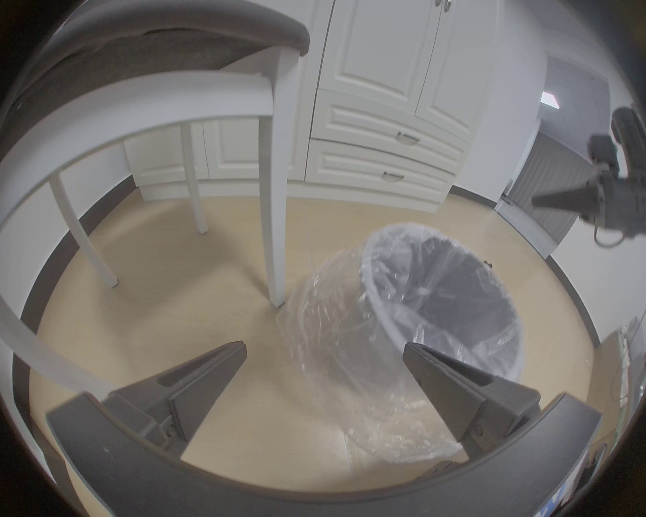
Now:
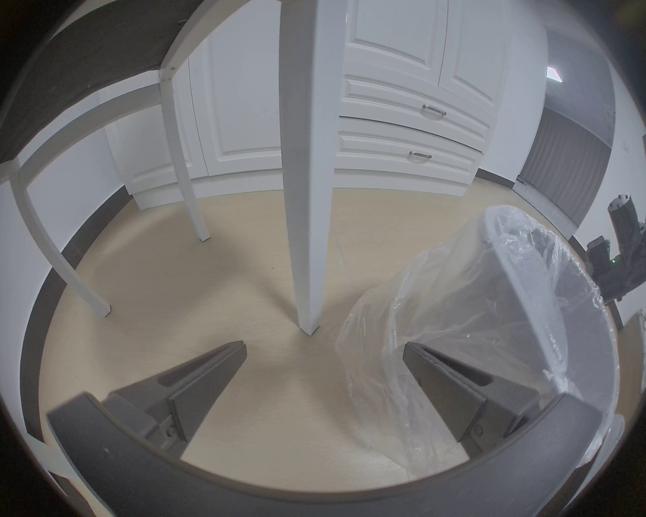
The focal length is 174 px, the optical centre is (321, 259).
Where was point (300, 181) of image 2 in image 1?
[266, 206]
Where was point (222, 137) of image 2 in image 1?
[224, 148]
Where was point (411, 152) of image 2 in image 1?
[385, 173]
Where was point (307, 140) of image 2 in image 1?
[269, 189]
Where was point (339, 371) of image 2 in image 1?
[295, 335]
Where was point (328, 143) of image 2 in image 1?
[279, 189]
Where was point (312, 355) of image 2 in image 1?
[276, 321]
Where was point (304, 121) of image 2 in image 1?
[268, 180]
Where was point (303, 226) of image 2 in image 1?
[268, 227]
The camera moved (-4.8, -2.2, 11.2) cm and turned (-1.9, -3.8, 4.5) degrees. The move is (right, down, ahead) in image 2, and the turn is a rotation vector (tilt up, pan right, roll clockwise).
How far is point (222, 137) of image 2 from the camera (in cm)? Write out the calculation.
Same point in image 1: (224, 148)
Lens distortion: too large to triangulate
Depth ≈ 43.9 cm
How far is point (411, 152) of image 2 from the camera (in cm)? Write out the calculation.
Same point in image 1: (385, 173)
Lens distortion: too large to triangulate
Depth ≈ 56.5 cm
